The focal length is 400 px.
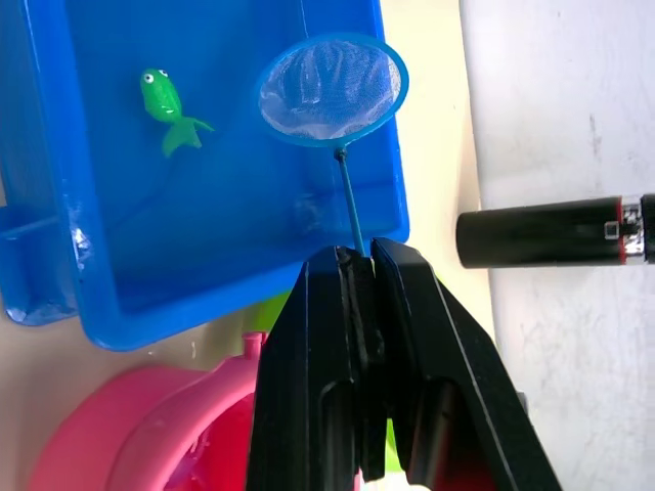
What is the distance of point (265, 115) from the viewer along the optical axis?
191 millimetres

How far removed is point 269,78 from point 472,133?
0.444m

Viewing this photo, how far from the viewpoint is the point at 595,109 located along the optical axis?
52.8cm

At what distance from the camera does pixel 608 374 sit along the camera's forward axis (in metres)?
0.566

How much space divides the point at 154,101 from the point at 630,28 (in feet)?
1.911

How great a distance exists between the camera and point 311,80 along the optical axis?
0.653 ft

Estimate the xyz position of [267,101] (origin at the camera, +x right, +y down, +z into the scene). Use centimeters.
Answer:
(-2.9, -6.8, 19.4)

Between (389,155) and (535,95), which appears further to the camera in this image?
(535,95)

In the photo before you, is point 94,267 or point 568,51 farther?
point 568,51

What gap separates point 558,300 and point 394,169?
0.446m

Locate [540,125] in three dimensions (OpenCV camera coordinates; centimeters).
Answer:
(30.1, -16.5, 56.5)

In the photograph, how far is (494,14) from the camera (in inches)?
22.00

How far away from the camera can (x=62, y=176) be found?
106 millimetres

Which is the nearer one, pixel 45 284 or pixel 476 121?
pixel 45 284

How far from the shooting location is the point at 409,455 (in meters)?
0.064

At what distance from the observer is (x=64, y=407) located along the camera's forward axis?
6.47 inches

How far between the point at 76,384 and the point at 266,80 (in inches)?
6.34

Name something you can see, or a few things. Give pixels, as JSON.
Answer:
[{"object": "net", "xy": [331, 89]}]
